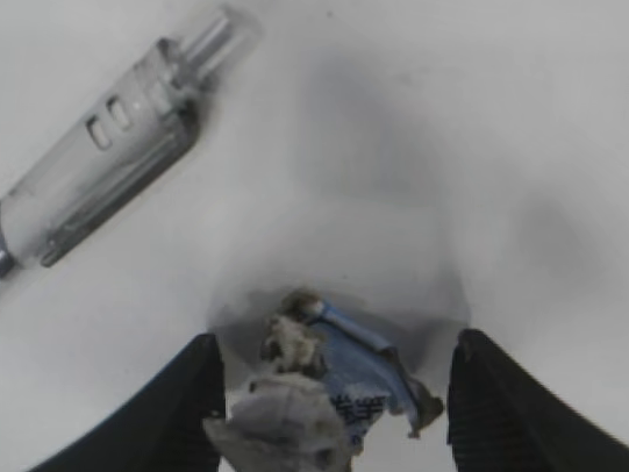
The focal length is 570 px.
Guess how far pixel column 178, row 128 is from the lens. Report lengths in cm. 9.7 centimetres.
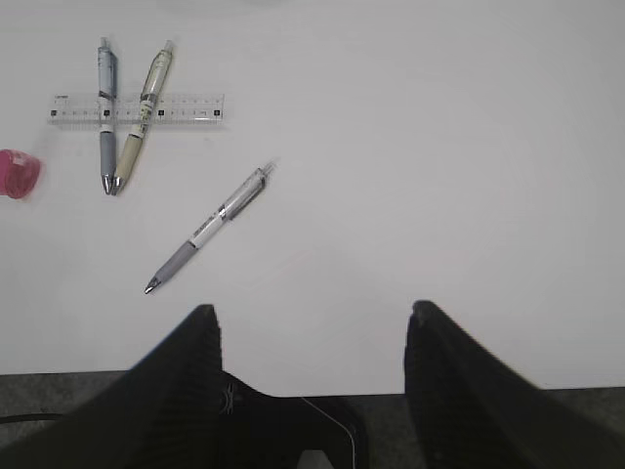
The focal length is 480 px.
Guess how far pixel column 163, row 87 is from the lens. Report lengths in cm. 43.6 centimetres.
